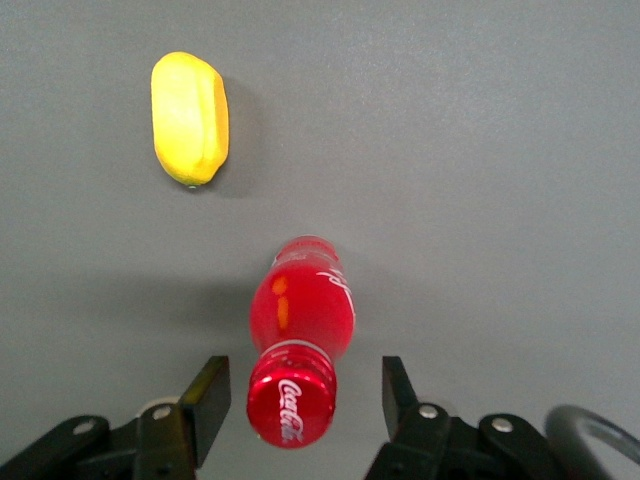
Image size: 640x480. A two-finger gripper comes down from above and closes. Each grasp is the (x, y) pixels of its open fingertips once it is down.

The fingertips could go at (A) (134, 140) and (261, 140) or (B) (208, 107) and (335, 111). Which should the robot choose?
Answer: A

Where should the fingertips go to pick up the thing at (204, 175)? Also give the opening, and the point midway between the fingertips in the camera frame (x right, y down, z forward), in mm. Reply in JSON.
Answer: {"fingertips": [[140, 113], [256, 136]], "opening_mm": 77, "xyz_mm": [-83, -76, 253]}

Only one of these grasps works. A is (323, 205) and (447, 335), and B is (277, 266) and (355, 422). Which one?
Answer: B

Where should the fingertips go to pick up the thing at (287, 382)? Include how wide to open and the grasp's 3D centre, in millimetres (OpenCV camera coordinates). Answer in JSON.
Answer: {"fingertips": [[226, 320], [369, 358]], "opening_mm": 49, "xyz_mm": [-8, 33, 128]}

